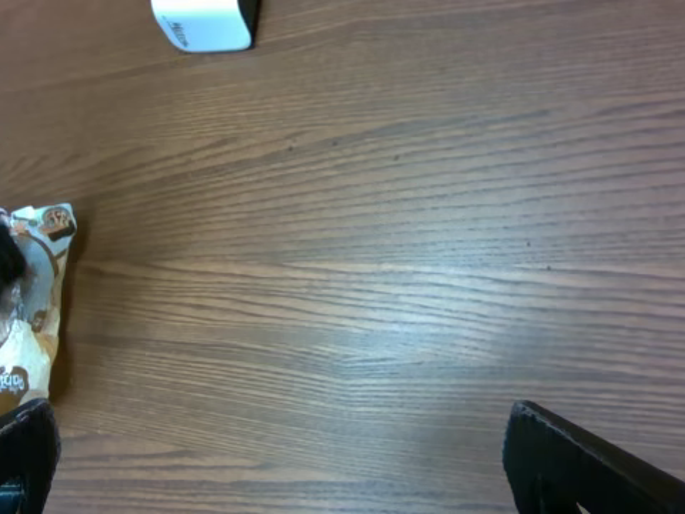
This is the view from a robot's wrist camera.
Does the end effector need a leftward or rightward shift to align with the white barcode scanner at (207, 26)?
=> To center on the white barcode scanner at (207, 26), the arm must translate left.
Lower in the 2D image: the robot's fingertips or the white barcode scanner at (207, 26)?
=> In the 2D image, the robot's fingertips appear lower than the white barcode scanner at (207, 26).
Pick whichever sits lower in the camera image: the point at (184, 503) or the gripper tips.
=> The point at (184, 503) is lower in the camera image.
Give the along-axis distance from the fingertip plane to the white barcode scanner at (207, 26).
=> Counting only the direction the gripper points, the white barcode scanner at (207, 26) is ahead of the jaw tips by 40.3 cm.
